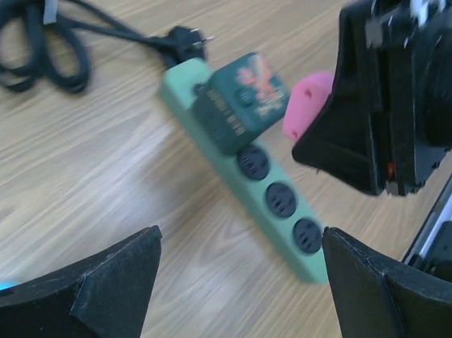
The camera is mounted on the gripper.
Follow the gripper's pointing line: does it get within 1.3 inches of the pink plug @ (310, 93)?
no

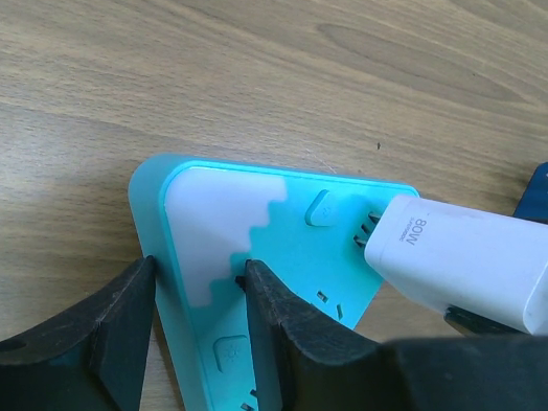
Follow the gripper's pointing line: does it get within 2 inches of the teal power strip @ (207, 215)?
yes

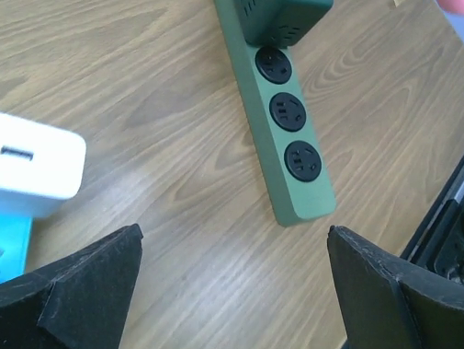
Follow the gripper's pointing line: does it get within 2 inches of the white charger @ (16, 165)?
no

